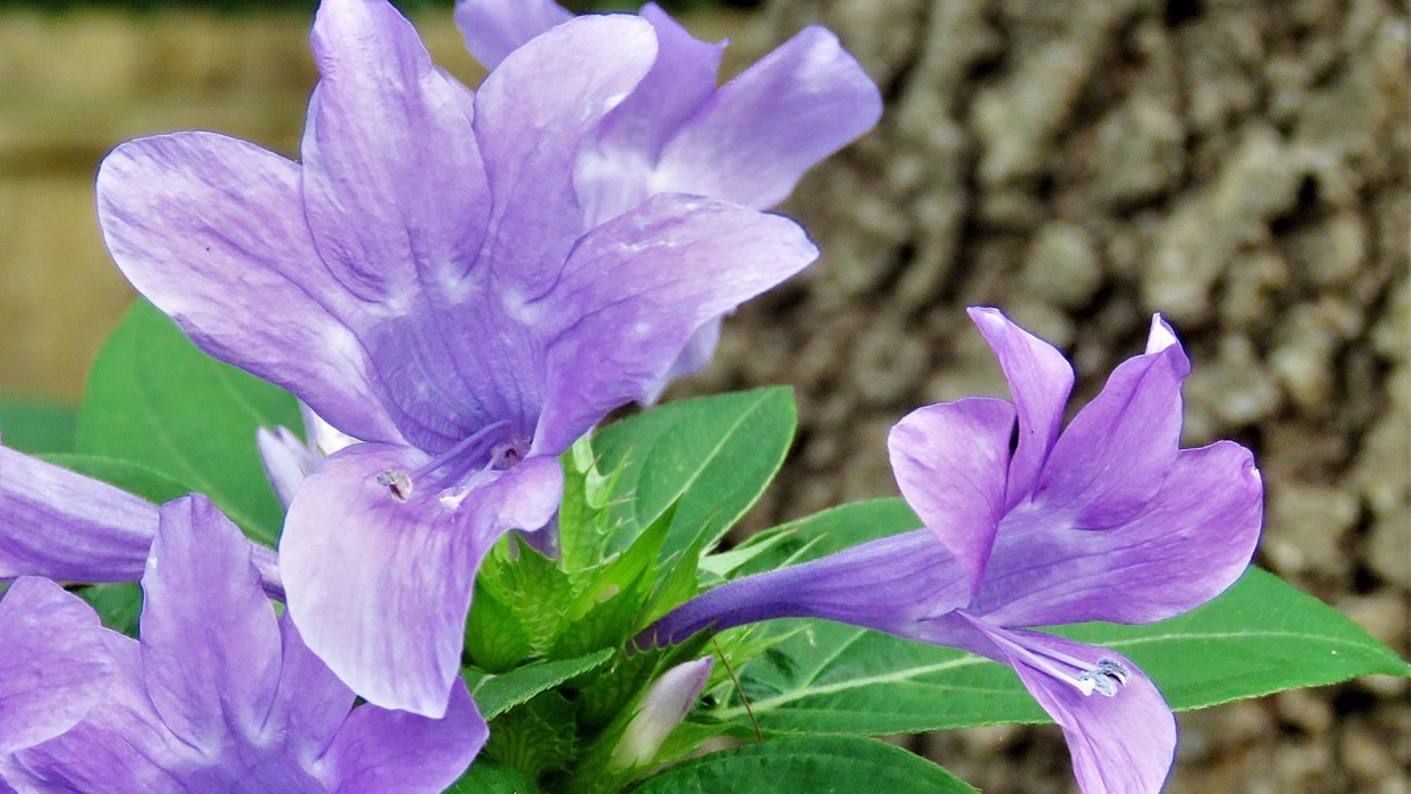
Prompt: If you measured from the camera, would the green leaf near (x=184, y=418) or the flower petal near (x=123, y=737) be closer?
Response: The flower petal

